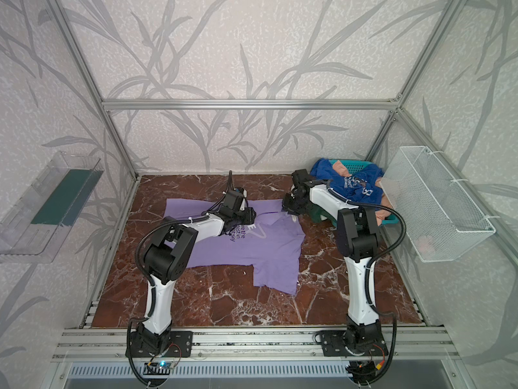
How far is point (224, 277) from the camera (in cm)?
89.7
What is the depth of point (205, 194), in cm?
116.0
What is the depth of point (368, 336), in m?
0.66
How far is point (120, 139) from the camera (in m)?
1.09
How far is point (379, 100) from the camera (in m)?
0.98
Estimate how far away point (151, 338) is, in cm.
64.1
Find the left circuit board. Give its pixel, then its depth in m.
(163, 367), 0.714 m
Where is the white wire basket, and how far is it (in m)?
(438, 228), 0.784 m
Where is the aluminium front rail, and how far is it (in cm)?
(406, 344), 76.7 cm
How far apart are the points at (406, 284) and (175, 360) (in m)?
0.88
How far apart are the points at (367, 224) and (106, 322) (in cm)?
87.5
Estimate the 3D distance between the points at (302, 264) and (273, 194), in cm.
36.3
